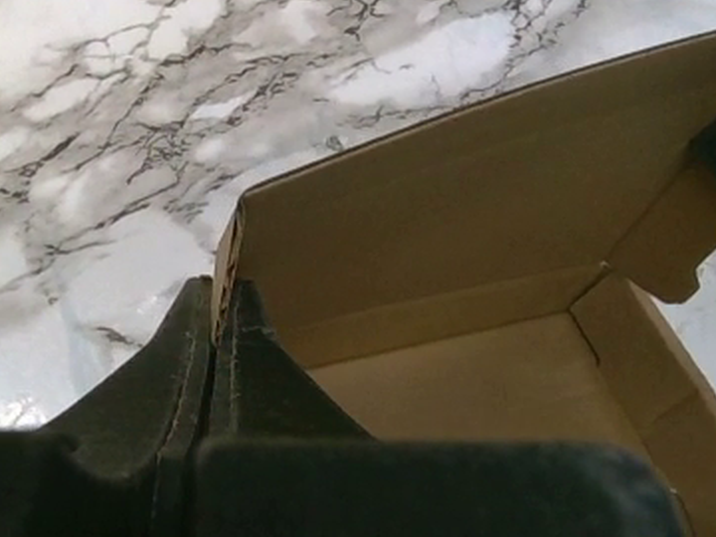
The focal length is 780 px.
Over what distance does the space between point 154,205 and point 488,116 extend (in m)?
0.12

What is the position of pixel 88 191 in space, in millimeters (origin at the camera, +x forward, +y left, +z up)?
(221, 80, 22)

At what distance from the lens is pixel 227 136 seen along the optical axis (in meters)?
0.24

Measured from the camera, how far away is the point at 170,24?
0.24 meters

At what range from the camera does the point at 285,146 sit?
0.799 ft

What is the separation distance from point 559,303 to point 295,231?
0.351 ft

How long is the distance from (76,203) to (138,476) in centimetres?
18.8

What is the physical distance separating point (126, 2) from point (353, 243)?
0.13 meters

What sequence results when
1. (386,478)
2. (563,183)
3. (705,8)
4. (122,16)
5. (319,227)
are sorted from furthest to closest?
(705,8) > (122,16) > (563,183) > (319,227) > (386,478)

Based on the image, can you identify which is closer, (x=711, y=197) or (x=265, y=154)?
(x=711, y=197)

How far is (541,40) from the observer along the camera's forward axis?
0.28 meters

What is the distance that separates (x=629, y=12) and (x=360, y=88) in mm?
114

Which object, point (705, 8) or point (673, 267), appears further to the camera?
point (705, 8)

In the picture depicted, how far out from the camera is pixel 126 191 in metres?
0.23

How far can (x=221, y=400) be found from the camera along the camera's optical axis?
0.293ft

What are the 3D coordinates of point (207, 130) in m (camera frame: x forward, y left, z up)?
(0.237, 0.047, 0.043)

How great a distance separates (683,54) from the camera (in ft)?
0.52

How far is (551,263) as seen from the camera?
21.0 centimetres

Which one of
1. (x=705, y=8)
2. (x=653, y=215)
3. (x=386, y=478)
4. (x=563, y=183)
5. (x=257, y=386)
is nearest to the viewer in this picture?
(x=386, y=478)

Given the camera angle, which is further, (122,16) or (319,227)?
(122,16)

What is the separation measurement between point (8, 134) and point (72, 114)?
0.02m

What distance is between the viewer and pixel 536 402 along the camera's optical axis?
0.758 feet

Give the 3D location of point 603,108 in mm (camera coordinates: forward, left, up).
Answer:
(161, -49, 32)
